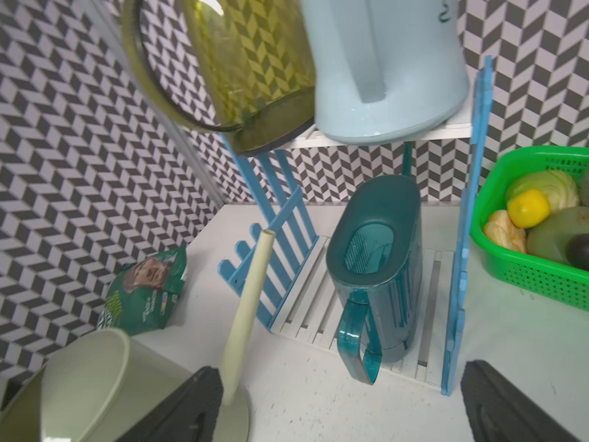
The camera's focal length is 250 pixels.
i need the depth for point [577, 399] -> Maybe 0.240 metres.
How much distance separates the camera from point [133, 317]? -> Its depth is about 0.509 metres.
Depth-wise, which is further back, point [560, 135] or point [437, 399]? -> point [560, 135]
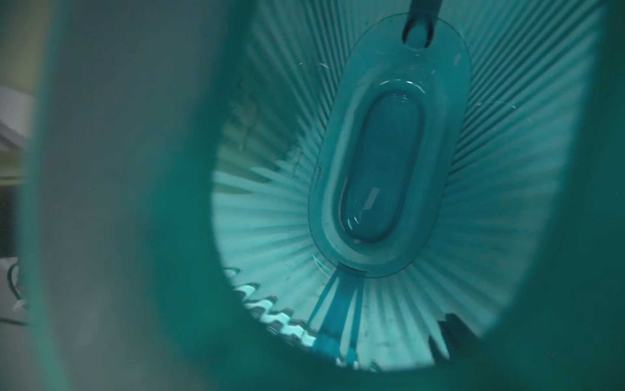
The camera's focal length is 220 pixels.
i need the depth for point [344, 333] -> Maybe 0.154 metres.
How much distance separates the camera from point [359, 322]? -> Its depth is about 0.159 metres.
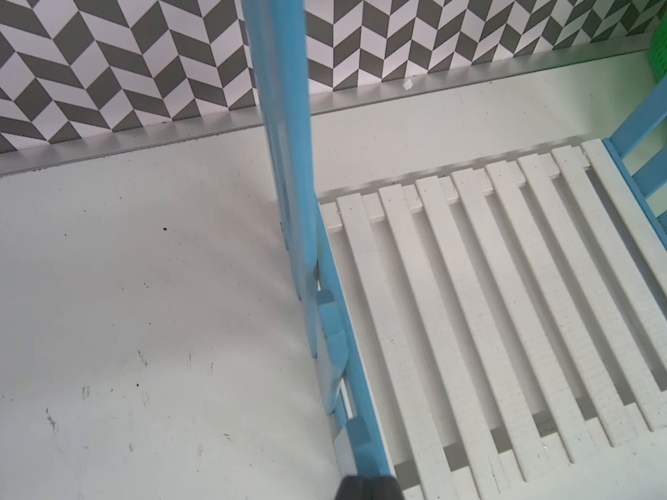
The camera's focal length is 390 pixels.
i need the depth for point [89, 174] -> Maybe 0.337 metres.
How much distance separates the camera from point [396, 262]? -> Its depth is about 0.309 metres.
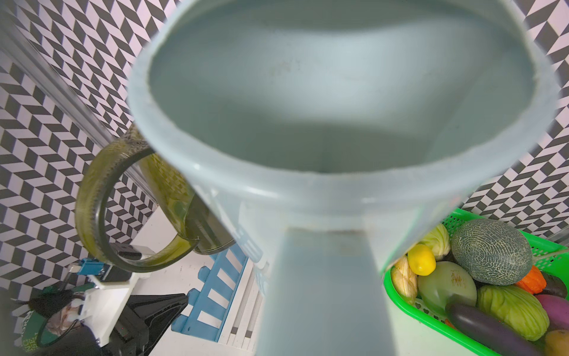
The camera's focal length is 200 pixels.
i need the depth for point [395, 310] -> Maybe 0.407 metres.
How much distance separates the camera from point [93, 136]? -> Its depth is about 0.499 metres.
